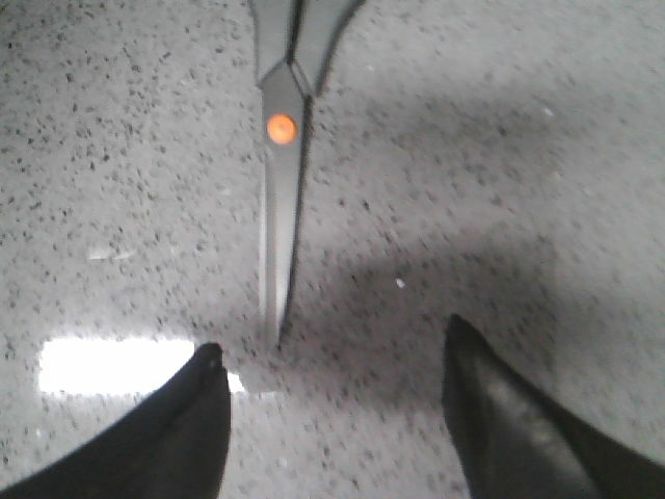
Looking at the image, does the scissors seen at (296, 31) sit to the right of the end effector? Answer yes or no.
no

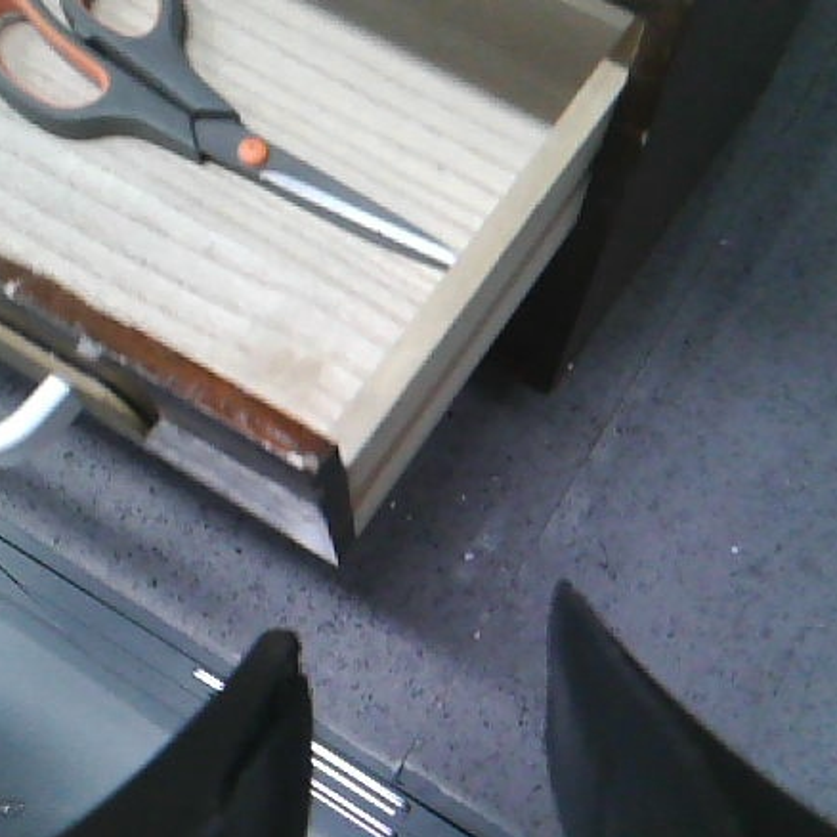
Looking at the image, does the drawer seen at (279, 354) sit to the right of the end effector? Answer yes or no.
no

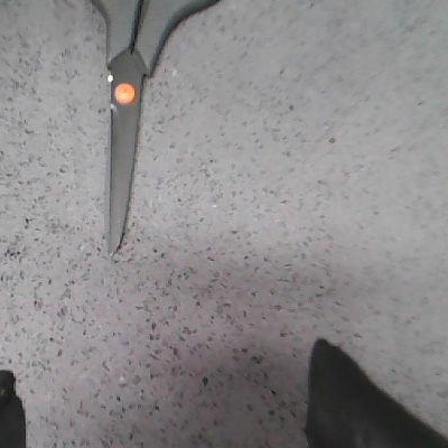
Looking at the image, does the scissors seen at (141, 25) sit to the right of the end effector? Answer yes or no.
no

